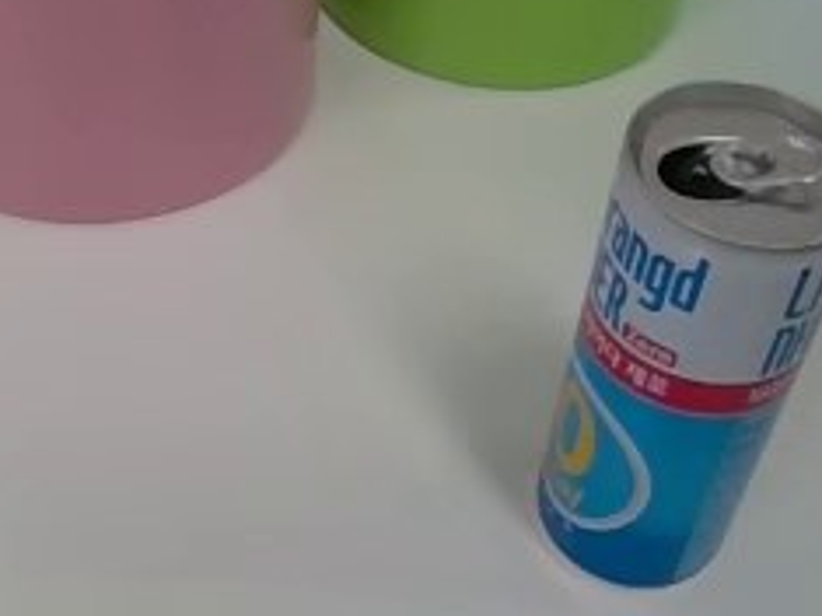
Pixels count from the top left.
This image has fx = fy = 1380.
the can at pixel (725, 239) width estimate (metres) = 0.05
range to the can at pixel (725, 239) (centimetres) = 27
